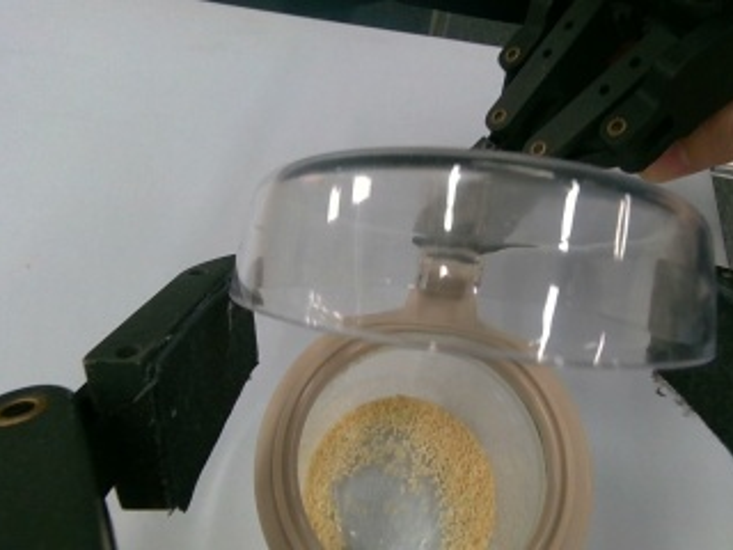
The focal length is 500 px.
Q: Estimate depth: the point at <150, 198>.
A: Looks like 26.9 cm.
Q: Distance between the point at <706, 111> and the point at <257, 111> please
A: Around 24.0 cm.
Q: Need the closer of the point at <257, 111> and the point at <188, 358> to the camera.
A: The point at <188, 358> is the nearer one.
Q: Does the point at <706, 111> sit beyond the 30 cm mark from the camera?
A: no
